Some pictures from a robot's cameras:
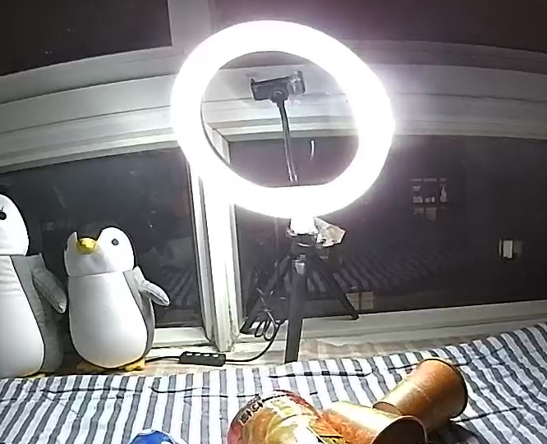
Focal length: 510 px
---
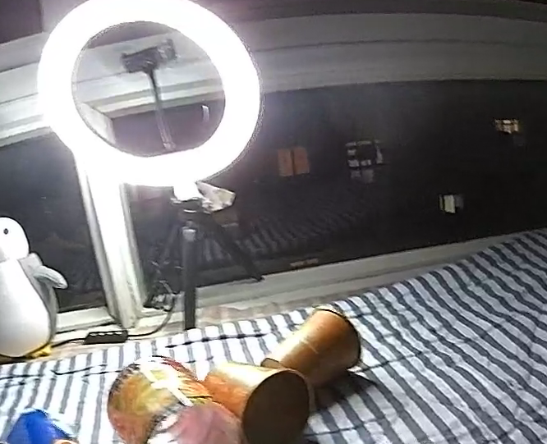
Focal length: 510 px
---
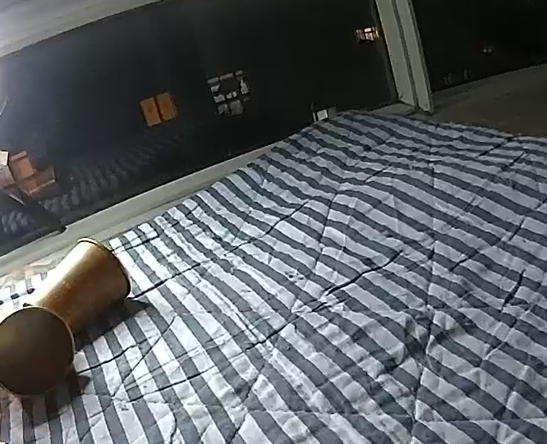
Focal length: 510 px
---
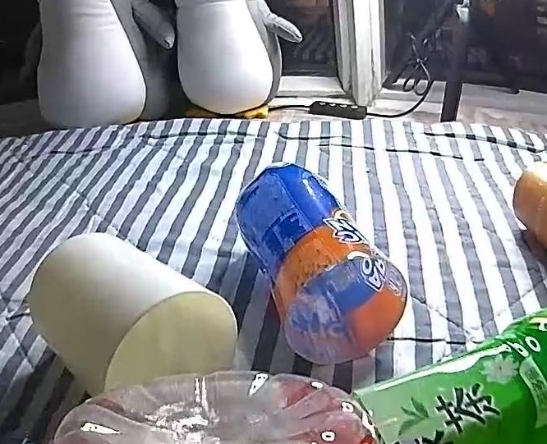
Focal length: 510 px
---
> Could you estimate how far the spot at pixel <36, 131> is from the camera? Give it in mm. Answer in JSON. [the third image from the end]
{"value_mm": 690}
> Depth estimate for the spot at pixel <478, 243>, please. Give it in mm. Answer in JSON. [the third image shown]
{"value_mm": 405}
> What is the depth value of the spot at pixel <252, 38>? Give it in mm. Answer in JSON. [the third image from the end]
{"value_mm": 706}
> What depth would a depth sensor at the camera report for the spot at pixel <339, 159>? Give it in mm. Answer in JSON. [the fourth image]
{"value_mm": 480}
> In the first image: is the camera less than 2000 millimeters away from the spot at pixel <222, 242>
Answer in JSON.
{"value": true}
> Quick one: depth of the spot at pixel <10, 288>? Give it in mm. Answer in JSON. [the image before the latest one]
{"value_mm": 582}
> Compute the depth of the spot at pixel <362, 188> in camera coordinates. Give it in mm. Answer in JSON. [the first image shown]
{"value_mm": 625}
